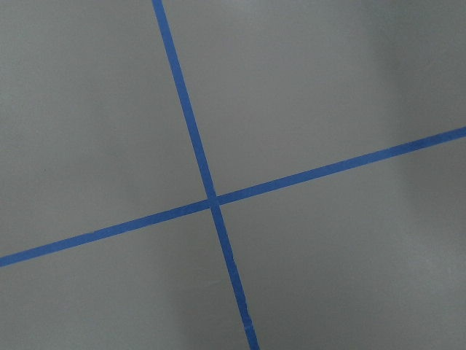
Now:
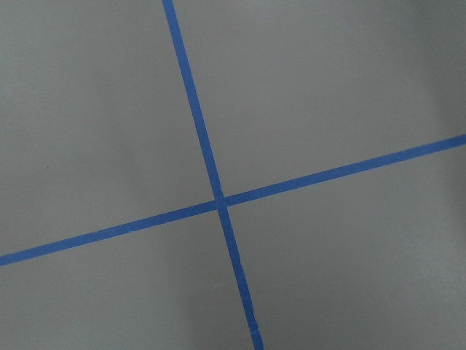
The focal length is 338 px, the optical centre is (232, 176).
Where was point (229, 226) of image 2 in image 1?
[222, 224]
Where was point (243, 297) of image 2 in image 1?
[236, 293]
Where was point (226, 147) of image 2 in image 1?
[218, 148]
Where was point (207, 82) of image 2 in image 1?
[199, 86]
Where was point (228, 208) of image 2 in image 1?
[221, 206]
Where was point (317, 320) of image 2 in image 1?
[308, 314]
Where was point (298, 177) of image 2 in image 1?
[287, 176]
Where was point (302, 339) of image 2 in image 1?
[294, 333]
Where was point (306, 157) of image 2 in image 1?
[294, 157]
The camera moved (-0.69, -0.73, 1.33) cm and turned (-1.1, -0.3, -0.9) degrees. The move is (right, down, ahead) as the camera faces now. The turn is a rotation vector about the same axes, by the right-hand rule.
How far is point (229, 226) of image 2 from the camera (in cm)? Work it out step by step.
In image 1: (222, 224)
Lens distortion: small
Corrected for the turn = (222, 224) rotated by (1.1, 0.3, 0.9) degrees = (223, 217)
Disparity in y = 217 - 226 = -9 px, too small to triangulate
Depth ~ 34.8 cm
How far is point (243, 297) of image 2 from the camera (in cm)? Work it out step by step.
In image 1: (236, 293)
Lens distortion: small
Corrected for the turn = (236, 293) rotated by (1.1, 0.3, 0.9) degrees = (236, 286)
Disparity in y = 286 - 297 = -11 px
Pixels from centre = 286 - 176 = 110 px
Depth = (focal length * move down - pixels from centre * move ahead) / disparity = (338 * (-0.73) - 110 * 1.33) / (-11) = (-246.74 - 146.3) / (-11) = -393.04 / (-11) = 35.7 cm
